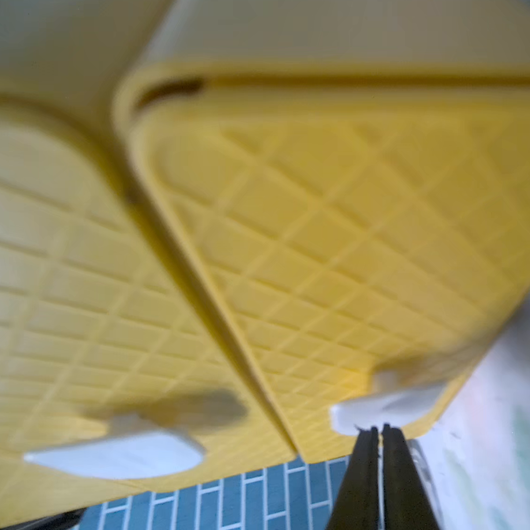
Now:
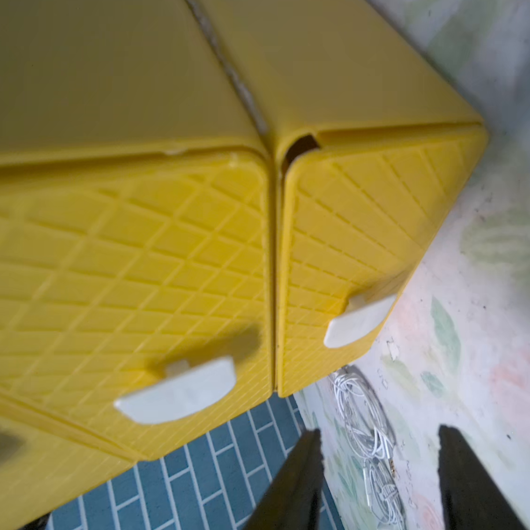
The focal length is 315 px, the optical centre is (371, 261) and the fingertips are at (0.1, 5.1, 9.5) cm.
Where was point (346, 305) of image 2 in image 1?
[370, 381]
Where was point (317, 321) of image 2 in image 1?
[328, 394]
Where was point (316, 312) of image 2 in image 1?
[321, 384]
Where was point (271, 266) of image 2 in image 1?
[206, 318]
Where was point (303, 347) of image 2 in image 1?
[319, 419]
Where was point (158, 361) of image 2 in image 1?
[94, 410]
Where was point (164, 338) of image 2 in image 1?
[80, 389]
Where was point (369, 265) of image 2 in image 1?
[395, 333]
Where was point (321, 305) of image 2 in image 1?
[326, 376]
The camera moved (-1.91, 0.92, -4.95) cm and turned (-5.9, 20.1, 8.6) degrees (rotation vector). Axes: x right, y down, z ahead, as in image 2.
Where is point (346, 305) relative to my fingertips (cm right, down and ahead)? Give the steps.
Same point in image 1: (370, 381)
Lens distortion: small
Corrected for the turn = (370, 381) rotated by (5.9, -20.1, -8.6) degrees = (274, 358)
Disparity in x = 274 - 346 = -72 px
Pixels from centre = 274 - 371 = -97 px
Depth = (focal length * move right - pixels from centre * move ahead) / disparity = (315 * (-1.91) - (-97) * (-4.95)) / (-72) = (-601.65 - 480.15) / (-72) = -1081.8 / (-72) = 15.0 cm
Right of the camera ~ -1.2 cm
Down from the camera ~ 1.9 cm
From the fingertips = (right, down, depth) - fingertips = (-1.2, 1.9, 15.0) - (0.1, 5.1, 9.5) = (-1.3, -3.2, 5.5) cm
Between the fingers? no
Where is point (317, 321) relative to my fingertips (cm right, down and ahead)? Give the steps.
Same point in image 1: (328, 394)
Lens distortion: small
Corrected for the turn = (328, 394) rotated by (5.9, -20.1, -8.6) degrees = (230, 383)
Disparity in x = 230 - 317 = -87 px
Pixels from centre = 230 - 371 = -141 px
Depth = (focal length * move right - pixels from centre * move ahead) / disparity = (315 * (-1.91) - (-141) * (-4.95)) / (-87) = (-601.65 - 697.95) / (-87) = -1299.6 / (-87) = 14.9 cm
Right of the camera = (x - centre x) * depth / focal length = (317 - 371) * 14.9 / 315 = -2.6 cm
Down from the camera = (y - centre y) * depth / focal length = (321 - 261) * 14.9 / 315 = 2.8 cm
From the fingertips = (right, down, depth) - fingertips = (-2.6, 2.8, 14.9) - (0.1, 5.1, 9.5) = (-2.7, -2.3, 5.4) cm
Between the fingers? no
